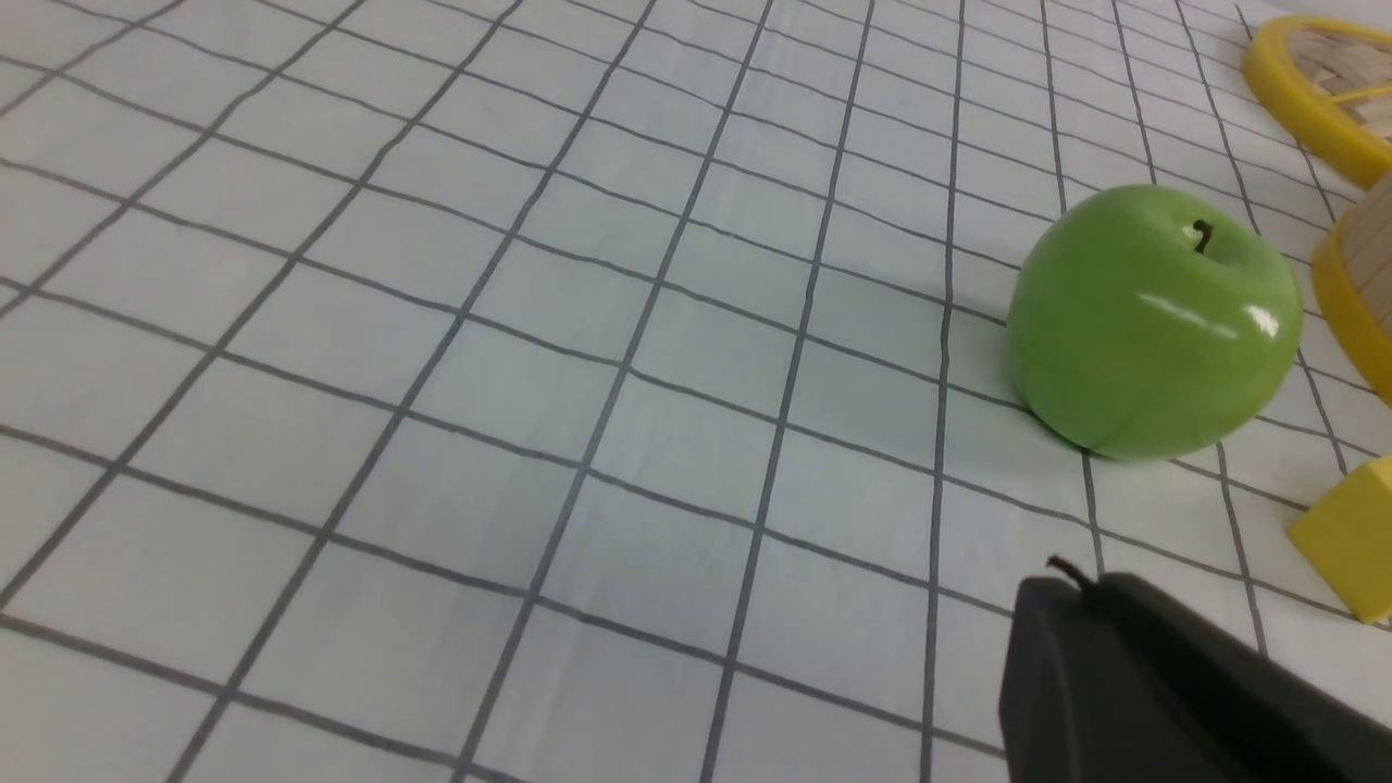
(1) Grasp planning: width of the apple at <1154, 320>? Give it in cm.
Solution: Approximately 7.5 cm
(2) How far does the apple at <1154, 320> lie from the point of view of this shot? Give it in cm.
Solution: Approximately 26.1 cm
